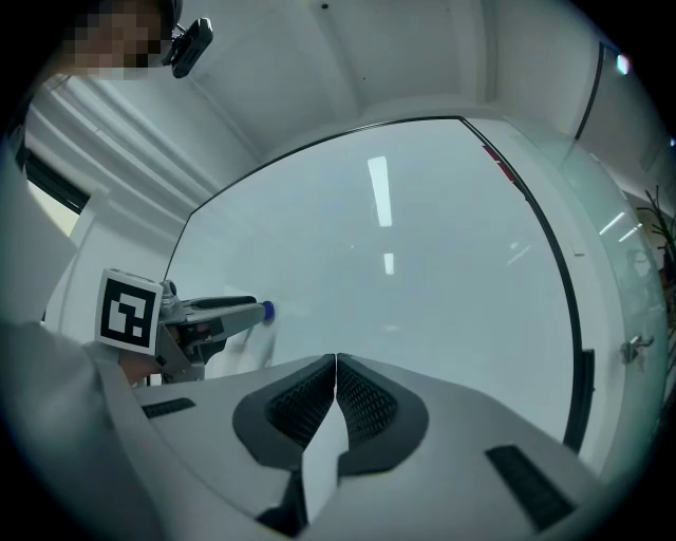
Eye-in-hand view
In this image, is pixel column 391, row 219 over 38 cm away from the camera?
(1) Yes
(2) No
2
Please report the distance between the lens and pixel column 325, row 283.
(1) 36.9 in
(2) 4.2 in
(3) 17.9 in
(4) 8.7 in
4
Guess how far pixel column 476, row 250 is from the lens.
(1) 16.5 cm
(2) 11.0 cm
1
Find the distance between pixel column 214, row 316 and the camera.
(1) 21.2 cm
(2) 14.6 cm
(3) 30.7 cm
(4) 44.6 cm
2
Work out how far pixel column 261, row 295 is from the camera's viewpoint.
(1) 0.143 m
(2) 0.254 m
2
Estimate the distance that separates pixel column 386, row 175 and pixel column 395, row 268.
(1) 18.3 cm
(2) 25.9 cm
1
